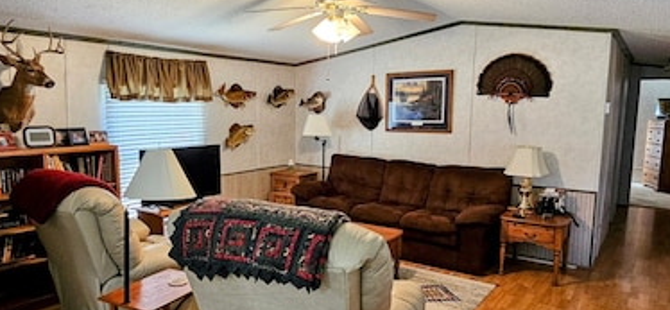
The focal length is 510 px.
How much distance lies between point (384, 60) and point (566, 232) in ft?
8.77

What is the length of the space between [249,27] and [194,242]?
295 cm

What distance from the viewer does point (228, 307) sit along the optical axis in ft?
7.15

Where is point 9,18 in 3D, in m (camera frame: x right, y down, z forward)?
(-2.39, -1.00, 3.58)

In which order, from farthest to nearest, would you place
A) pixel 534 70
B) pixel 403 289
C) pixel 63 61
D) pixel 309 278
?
pixel 534 70 → pixel 63 61 → pixel 403 289 → pixel 309 278

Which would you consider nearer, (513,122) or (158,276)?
(158,276)

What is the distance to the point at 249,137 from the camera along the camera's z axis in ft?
20.4

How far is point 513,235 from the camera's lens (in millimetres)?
4670

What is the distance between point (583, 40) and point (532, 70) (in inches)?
19.1

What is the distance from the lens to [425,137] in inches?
226

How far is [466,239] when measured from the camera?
15.5 feet

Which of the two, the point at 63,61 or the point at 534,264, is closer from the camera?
the point at 63,61

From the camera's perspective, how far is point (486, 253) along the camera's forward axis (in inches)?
187

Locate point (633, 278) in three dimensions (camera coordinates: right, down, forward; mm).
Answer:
(2689, 1127, 4748)

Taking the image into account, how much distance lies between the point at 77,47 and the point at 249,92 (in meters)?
2.17

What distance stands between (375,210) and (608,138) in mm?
2443

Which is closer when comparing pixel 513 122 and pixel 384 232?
pixel 384 232

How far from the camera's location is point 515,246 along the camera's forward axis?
17.2ft

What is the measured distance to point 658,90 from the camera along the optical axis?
11.0m

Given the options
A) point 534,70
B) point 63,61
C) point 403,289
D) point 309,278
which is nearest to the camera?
point 309,278

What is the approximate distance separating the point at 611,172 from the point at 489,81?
2248 mm

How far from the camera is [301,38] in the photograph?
5.26 meters

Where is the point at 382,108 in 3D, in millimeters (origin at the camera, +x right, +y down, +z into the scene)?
(543, -543, 6017)
